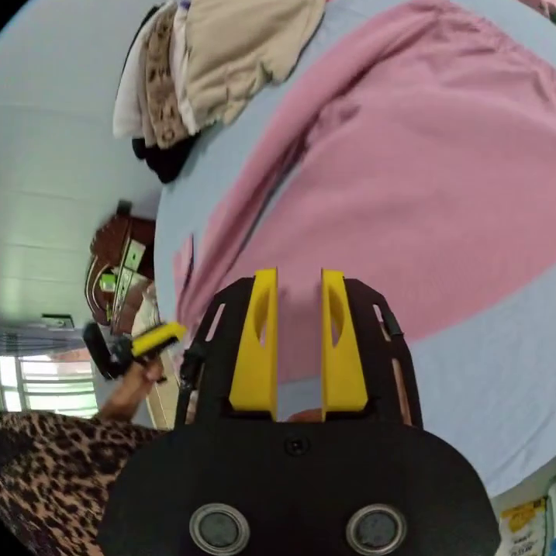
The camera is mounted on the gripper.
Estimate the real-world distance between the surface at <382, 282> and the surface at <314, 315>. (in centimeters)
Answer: About 9.5 cm.
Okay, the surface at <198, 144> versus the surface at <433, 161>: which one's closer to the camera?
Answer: The surface at <433, 161> is nearer.
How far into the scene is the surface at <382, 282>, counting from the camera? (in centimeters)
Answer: It's roughly 20.6 cm from the lens.
